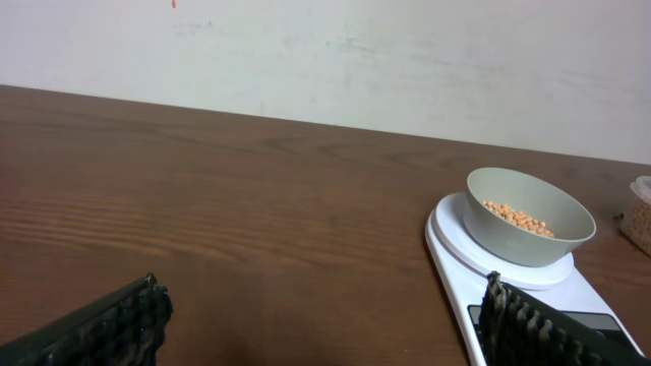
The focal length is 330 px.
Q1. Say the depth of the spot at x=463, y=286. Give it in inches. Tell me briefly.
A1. Seen from the camera, the spot at x=463, y=286 lies at a depth of 11.7 in.

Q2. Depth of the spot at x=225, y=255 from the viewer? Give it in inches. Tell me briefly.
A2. From the lens, the spot at x=225, y=255 is about 12.3 in away.

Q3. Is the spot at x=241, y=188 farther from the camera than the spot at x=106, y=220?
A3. yep

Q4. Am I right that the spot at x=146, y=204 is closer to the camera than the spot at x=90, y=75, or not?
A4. yep

